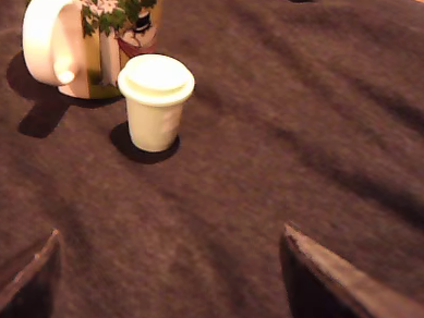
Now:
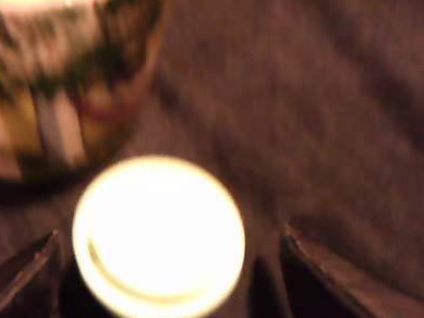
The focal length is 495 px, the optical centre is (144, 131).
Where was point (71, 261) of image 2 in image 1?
[115, 126]
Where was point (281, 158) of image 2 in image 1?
[228, 90]
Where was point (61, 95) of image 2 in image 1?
[112, 35]
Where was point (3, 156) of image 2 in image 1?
[82, 74]
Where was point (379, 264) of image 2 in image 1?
[278, 129]
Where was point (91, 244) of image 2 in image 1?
[126, 80]
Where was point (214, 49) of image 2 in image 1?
[193, 47]
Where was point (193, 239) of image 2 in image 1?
[170, 77]
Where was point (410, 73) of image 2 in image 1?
[306, 55]
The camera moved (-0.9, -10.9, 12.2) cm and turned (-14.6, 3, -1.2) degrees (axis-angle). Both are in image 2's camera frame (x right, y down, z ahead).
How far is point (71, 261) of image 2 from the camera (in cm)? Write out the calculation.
Match in image 1: (115, 126)
Lens distortion: small
Corrected for the turn = (115, 126) rotated by (14.6, -3, 1.2) degrees = (89, -5)
Shift in y = -5 - 261 = -266 px
Pixels from centre = -5 - 131 = -136 px
Depth = (focal length * move down - pixels from centre * move ahead) / shift = (495 * (-10.9) - (-136) * 12.2) / (-266) = (-5395.5 - (-1659.2)) / (-266) = -3736.3 / (-266) = 14.0 cm
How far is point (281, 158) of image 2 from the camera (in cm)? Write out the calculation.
Match in image 1: (228, 90)
Lens distortion: small
Corrected for the turn = (228, 90) rotated by (14.6, -3, 1.2) degrees = (208, -40)
Shift in y = -40 - 158 = -198 px
Pixels from centre = -40 - 131 = -171 px
Depth = (focal length * move down - pixels from centre * move ahead) / shift = (495 * (-10.9) - (-171) * 12.2) / (-198) = (-5395.5 - (-2086.2)) / (-198) = -3309.3 / (-198) = 16.7 cm
